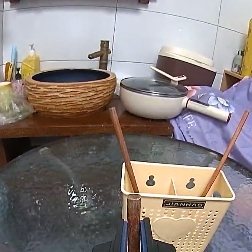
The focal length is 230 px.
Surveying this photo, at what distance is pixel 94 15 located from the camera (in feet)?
3.541

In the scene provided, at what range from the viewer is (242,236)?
1.223 feet

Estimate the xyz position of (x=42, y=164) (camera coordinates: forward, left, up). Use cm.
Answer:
(56.6, 22.0, -9.6)

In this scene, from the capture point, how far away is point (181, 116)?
915mm

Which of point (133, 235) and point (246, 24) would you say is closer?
point (133, 235)

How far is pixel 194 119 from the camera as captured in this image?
887mm

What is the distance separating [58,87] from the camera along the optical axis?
2.533ft

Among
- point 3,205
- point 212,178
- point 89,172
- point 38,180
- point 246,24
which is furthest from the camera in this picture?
point 246,24

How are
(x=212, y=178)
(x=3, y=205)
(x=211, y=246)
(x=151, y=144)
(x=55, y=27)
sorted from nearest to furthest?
(x=212, y=178)
(x=211, y=246)
(x=3, y=205)
(x=151, y=144)
(x=55, y=27)

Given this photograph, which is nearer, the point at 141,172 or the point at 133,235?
the point at 133,235

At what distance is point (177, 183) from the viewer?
31.9 cm

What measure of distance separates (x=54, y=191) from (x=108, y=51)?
2.659 feet

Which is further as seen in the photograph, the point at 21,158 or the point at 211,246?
the point at 21,158

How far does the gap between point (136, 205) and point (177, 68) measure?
3.229ft

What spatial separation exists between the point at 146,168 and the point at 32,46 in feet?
3.266

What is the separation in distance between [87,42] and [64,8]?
0.231 meters

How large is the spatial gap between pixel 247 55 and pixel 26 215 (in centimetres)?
129.3

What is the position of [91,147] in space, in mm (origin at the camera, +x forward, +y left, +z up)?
(672, 102, -62)

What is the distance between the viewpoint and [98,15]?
108.5cm

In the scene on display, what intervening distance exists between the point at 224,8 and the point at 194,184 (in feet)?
4.141

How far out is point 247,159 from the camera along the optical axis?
743mm

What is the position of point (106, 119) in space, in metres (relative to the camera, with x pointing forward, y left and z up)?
(0.871, 0.073, 0.023)

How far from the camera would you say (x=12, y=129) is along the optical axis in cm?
76.3
